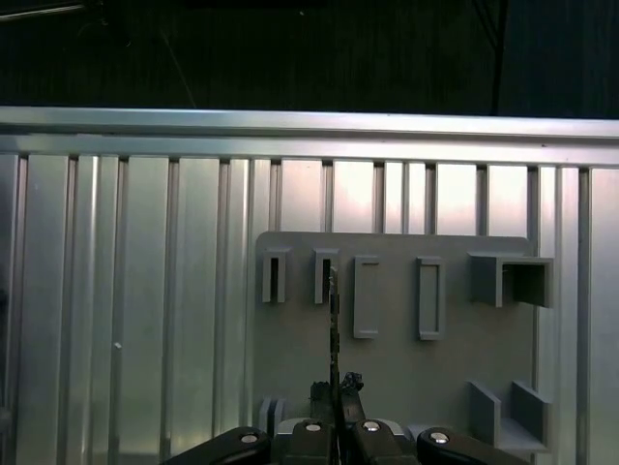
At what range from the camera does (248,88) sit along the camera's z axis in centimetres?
109.9

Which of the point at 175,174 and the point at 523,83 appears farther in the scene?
the point at 523,83

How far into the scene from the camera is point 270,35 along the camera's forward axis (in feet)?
3.64

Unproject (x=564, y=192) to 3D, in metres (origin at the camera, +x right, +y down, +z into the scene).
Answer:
(0.198, -0.035, 0.294)

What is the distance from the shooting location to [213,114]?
0.969ft

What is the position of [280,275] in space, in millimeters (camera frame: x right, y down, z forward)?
(-20, 26, 269)

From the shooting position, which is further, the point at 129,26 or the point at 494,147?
the point at 129,26

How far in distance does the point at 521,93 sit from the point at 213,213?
3.767 feet

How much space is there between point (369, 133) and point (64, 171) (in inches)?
9.37

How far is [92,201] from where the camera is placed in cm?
29.3

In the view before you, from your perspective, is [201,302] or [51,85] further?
[51,85]

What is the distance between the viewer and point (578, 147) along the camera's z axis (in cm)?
29.5

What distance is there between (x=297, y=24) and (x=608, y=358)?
112.0cm

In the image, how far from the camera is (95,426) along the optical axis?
290mm

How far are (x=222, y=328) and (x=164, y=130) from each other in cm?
16.1

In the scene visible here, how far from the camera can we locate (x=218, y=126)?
0.964 feet

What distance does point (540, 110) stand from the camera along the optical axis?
1107 mm

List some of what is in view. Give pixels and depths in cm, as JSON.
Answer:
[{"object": "grey tray", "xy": [456, 328], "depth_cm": 28.6}]
